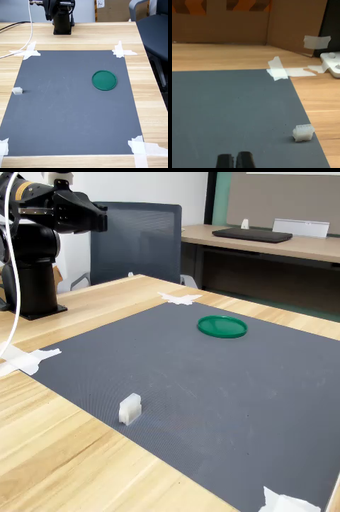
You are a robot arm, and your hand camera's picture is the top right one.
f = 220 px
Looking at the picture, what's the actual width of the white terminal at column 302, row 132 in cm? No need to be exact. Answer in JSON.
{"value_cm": 3}

